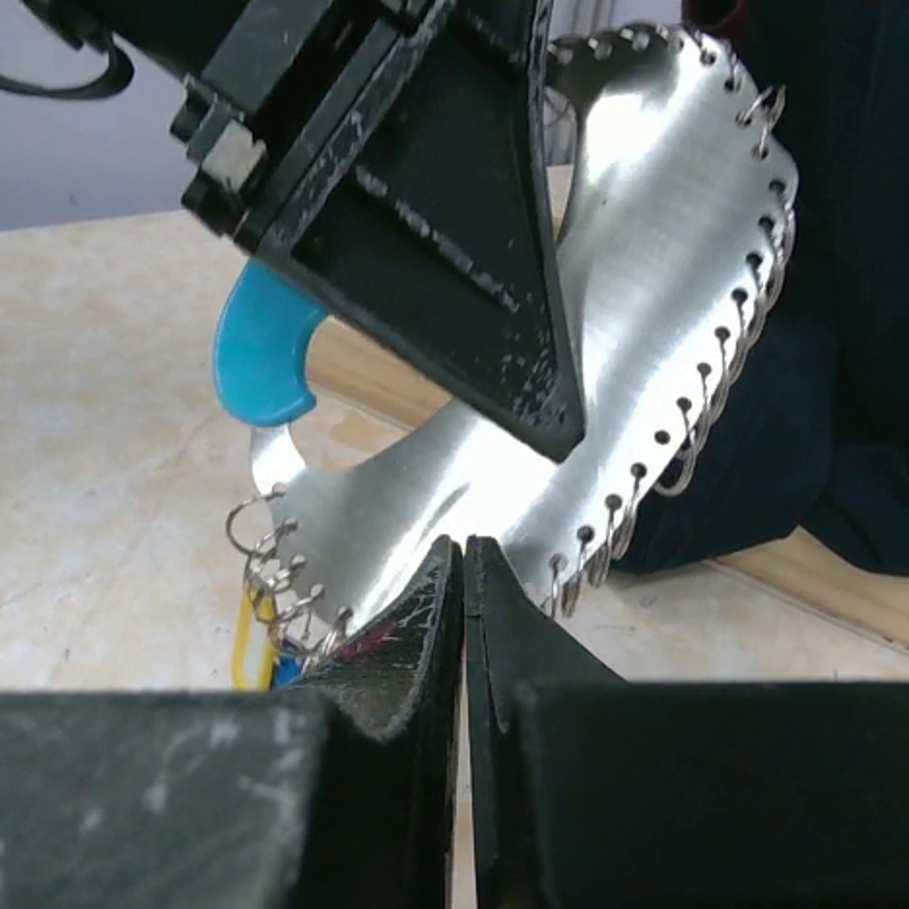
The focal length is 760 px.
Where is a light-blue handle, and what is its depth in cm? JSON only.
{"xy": [267, 325], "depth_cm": 19.6}
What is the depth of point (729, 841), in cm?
3.2
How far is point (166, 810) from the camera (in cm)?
3.2
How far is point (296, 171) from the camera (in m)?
0.14
